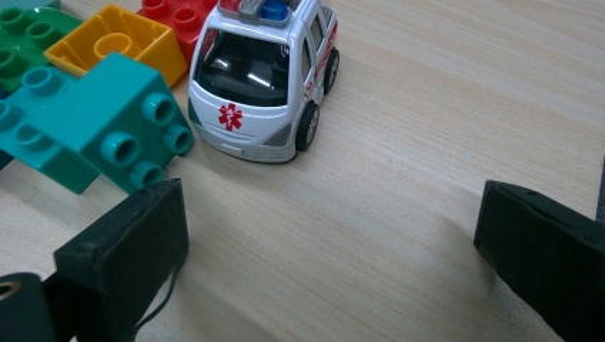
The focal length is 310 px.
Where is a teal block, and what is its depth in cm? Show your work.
Location: (116, 120)
Edges: (88, 162), (160, 77)
Apparent span = sqrt((160 - 88)^2 + (162 - 77)^2) = 111 px
Actual span: about 3.1 cm
Distance = focal length * actual span / apparent span = 310 * 3.1 / 111 = 8.7 cm
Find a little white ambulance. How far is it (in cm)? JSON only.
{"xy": [267, 57], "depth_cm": 9.3}
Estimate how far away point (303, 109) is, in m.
0.102
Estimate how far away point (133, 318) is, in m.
0.061
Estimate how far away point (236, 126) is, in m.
0.098
